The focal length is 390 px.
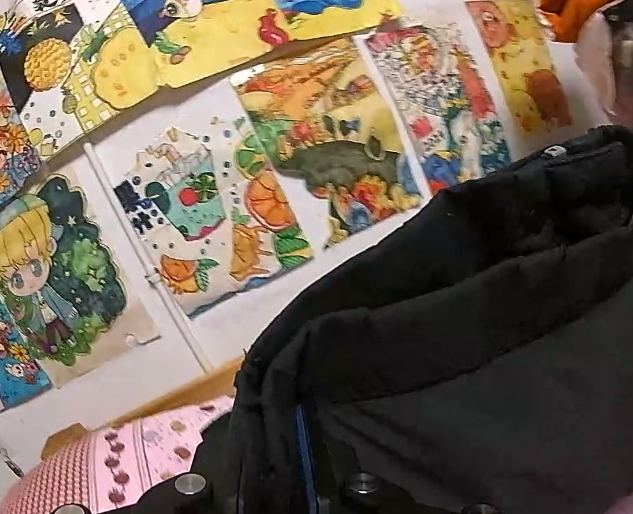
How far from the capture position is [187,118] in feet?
2.055

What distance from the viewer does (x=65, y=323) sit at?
2.010ft

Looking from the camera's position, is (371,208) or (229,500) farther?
(371,208)

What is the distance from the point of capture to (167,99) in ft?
1.997

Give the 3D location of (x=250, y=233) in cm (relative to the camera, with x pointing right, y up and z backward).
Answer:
(-11.7, 4.2, -69.1)

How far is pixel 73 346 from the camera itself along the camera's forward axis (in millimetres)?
622

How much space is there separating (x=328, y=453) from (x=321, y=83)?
2.303ft

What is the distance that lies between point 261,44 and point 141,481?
2.301ft

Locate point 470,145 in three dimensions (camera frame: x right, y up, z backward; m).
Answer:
(0.340, 0.249, -0.792)

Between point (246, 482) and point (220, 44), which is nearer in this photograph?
point (246, 482)

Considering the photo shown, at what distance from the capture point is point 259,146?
26.38 inches

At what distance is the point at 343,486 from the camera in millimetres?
70

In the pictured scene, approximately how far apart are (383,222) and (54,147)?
2.060 ft

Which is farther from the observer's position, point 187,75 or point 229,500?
point 187,75

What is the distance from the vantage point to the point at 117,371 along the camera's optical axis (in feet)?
2.149

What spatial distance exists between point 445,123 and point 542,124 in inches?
12.75

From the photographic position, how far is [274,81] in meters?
0.657

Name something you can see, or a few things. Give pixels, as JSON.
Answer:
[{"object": "large black padded jacket", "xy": [502, 322]}]
